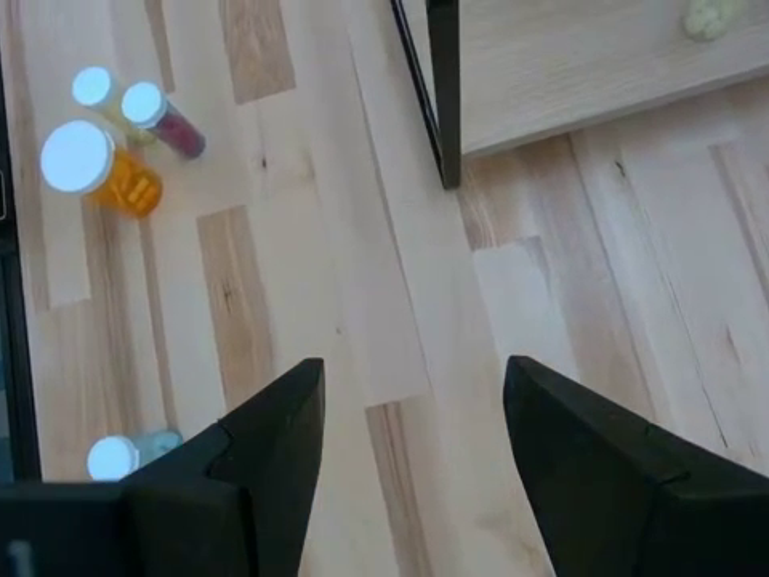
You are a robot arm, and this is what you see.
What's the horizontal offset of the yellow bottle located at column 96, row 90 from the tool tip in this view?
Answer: 7.1 inches left
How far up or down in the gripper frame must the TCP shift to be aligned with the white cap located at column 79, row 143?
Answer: 1.1 inches up
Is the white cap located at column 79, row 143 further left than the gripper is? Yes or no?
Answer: yes
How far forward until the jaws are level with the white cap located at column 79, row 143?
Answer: approx. 8.9 inches
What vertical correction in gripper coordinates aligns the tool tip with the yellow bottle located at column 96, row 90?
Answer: 2.3 inches up
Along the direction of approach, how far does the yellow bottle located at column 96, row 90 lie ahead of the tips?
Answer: approx. 9.7 inches
